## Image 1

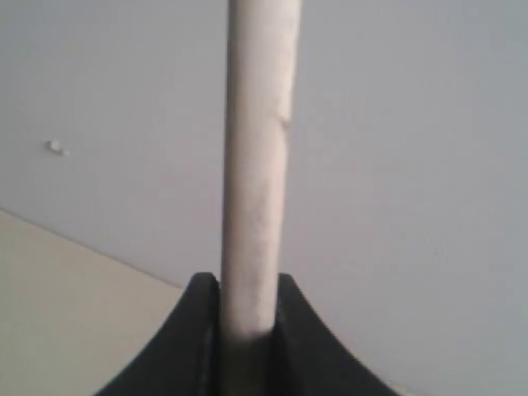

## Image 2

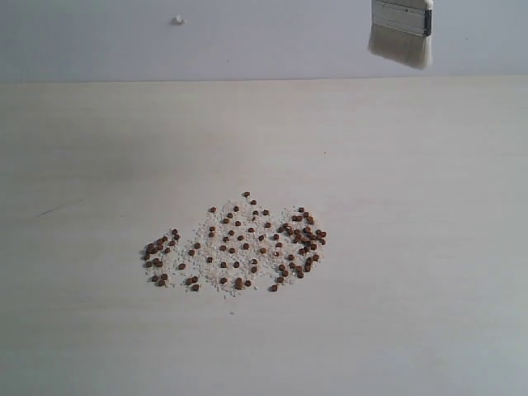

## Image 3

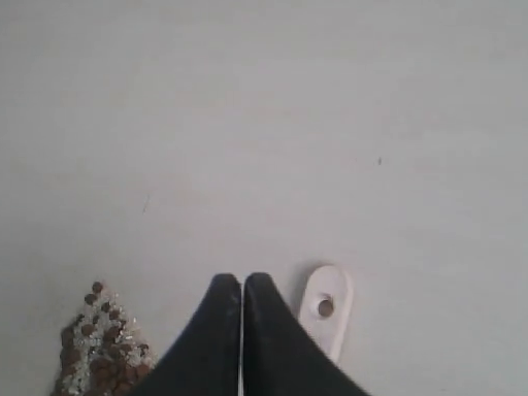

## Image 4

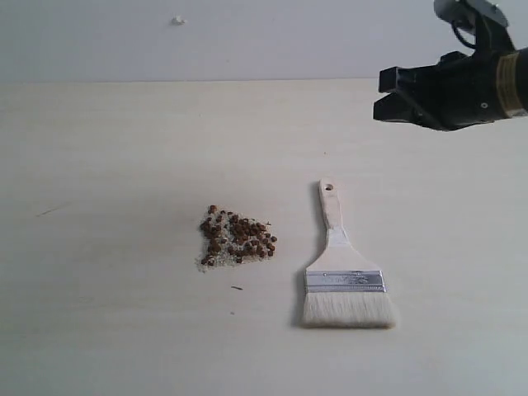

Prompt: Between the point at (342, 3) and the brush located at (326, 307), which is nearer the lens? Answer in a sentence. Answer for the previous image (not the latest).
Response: Between the brush located at (326, 307) and the point at (342, 3), the one that comes first in depth is the brush located at (326, 307).

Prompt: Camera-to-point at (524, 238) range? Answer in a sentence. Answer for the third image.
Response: The distance between the lens and the point at (524, 238) is 264 mm.

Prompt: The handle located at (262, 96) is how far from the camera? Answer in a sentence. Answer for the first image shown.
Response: Looking through the camera, the handle located at (262, 96) is about 73 mm away.

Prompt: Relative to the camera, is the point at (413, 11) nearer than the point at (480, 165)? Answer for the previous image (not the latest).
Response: no

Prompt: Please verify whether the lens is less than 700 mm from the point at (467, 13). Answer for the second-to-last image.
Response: yes

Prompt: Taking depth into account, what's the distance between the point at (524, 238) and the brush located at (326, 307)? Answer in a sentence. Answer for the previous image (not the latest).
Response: Measured point to point, the point at (524, 238) and the brush located at (326, 307) are 107 mm apart.

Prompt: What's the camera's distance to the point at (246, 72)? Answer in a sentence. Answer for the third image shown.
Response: Along the camera's viewing axis, the point at (246, 72) is 392 mm out.

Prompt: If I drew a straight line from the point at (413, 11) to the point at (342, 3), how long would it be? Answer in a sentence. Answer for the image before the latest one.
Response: The 3D distance between the point at (413, 11) and the point at (342, 3) comes to 55 mm.

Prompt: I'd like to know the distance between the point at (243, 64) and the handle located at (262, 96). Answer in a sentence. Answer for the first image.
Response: The handle located at (262, 96) lies at a distance from the point at (243, 64) of about 5 mm.

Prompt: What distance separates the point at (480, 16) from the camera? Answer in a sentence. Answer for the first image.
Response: From where the picture was taken, the point at (480, 16) is about 289 mm away.

